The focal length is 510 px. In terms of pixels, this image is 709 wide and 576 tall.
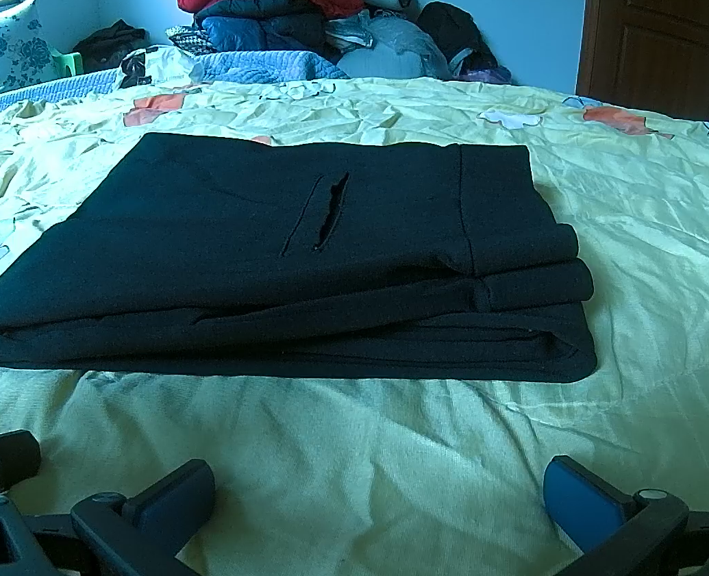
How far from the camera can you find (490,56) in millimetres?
2062

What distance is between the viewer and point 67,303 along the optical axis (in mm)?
180

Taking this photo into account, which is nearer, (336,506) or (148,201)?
(336,506)

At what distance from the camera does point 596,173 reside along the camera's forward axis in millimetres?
350

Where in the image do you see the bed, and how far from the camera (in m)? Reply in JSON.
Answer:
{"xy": [695, 243], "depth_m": 0.257}

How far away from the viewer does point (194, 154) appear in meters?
0.310

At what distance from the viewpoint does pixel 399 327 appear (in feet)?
0.587

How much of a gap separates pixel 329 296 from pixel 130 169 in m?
0.211

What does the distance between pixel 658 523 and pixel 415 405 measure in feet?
0.328

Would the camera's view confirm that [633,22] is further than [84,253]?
Yes

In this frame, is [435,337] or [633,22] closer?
[435,337]

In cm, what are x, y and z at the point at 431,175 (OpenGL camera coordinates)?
(3.7, 5.6, -25.0)

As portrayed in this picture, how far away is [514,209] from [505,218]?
1.3 centimetres

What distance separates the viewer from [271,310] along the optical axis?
172 mm

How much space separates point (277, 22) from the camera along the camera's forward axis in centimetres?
164.8

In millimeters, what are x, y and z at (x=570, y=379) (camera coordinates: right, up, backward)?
(77, -32, -169)

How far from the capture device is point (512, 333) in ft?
0.571

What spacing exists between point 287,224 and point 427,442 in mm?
119
